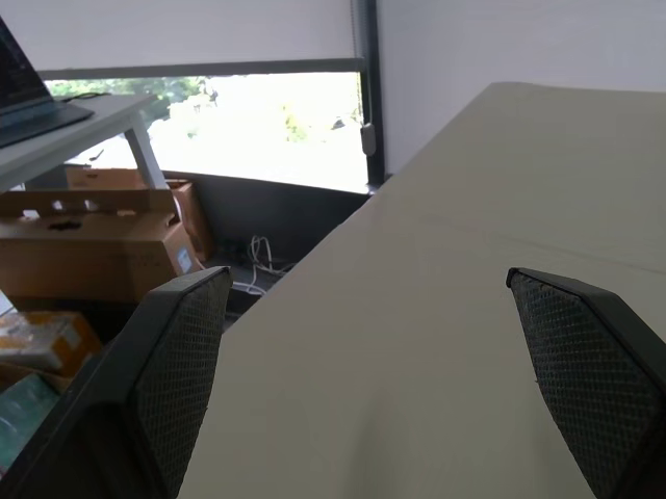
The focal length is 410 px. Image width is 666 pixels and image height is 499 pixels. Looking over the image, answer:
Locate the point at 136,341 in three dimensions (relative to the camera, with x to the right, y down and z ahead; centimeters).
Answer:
(-3.1, 1.4, 6.4)

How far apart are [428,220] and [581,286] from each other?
0.814 ft

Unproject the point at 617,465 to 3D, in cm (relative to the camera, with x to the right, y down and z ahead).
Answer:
(4.5, 3.4, 6.5)

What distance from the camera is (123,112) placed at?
2.792 ft

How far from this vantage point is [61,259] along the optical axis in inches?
37.13

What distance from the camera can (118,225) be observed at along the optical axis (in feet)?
3.089

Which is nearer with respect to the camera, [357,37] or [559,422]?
[559,422]

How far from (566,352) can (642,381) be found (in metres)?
0.019

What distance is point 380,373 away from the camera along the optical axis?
205mm

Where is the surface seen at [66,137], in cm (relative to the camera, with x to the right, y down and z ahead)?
(-49.4, -21.2, 75.6)

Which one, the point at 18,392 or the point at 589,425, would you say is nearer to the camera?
the point at 589,425

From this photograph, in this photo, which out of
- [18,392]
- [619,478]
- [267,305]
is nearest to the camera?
[619,478]

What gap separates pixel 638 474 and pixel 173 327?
0.251ft

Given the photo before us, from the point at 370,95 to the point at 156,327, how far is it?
104.9 cm

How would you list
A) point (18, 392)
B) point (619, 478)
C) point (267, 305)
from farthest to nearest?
point (18, 392) > point (267, 305) > point (619, 478)

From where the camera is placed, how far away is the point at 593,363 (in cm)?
7.1

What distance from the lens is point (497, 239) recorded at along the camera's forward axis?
29.6 centimetres

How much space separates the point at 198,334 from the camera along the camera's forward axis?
0.079 metres

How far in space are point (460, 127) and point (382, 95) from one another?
604 mm

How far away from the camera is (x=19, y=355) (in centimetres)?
86.7

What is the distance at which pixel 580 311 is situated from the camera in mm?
75

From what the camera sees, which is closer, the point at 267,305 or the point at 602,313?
the point at 602,313
